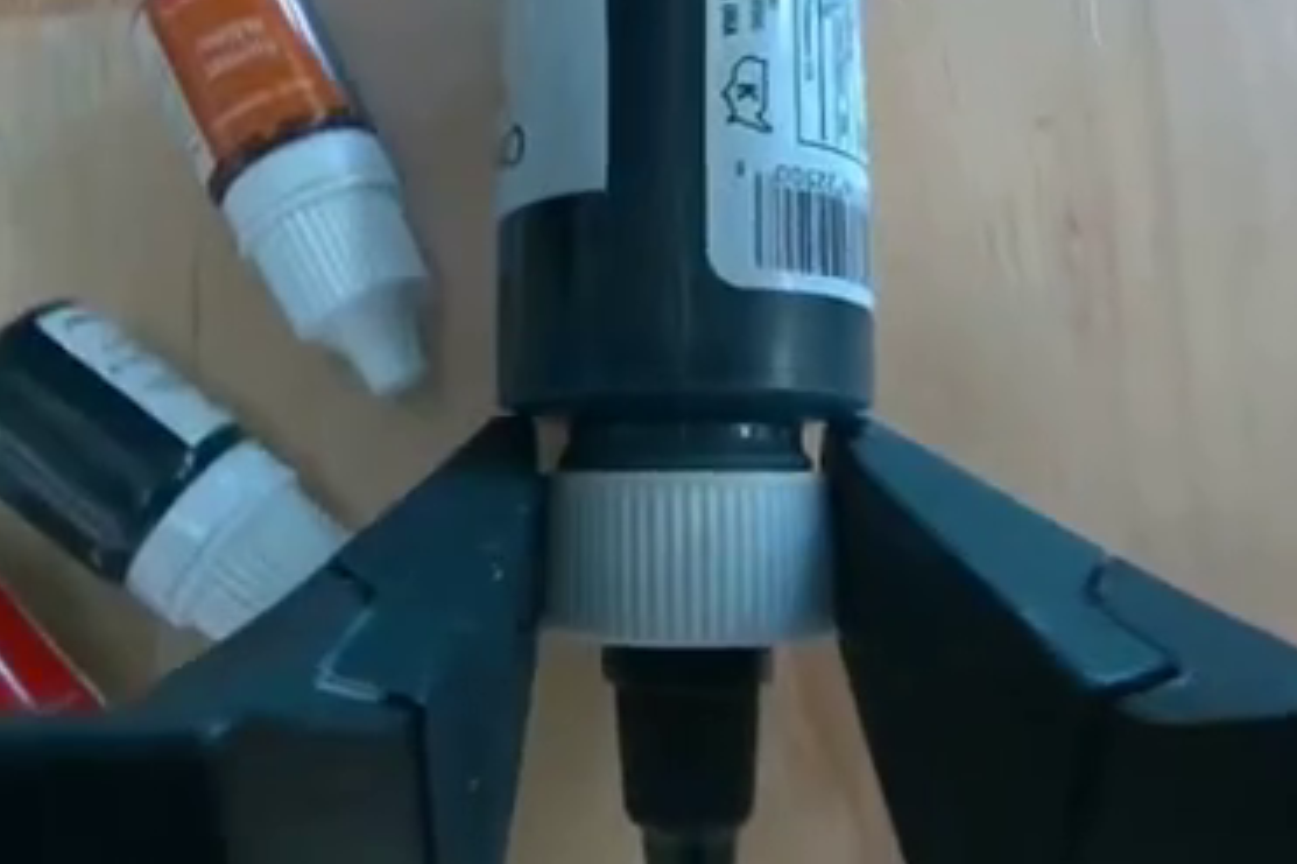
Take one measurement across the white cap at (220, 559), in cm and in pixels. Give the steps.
Actual span ≈ 1.6 cm
Edges: (164, 616), (298, 483)
Span in pixels = √((298 − 164)² + (616 − 483)²) = 189 px
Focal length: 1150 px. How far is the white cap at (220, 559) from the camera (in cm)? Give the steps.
Depth = focal length × actual span ÷ span in pixels = 1150 × 1.6 ÷ 189 = 9.7 cm
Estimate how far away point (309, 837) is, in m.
0.045
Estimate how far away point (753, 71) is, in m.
0.090
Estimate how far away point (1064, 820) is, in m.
0.063
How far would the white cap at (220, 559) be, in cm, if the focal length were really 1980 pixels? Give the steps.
Depth = focal length × actual span ÷ span in pixels = 1980 × 1.6 ÷ 189 = 16.8 cm
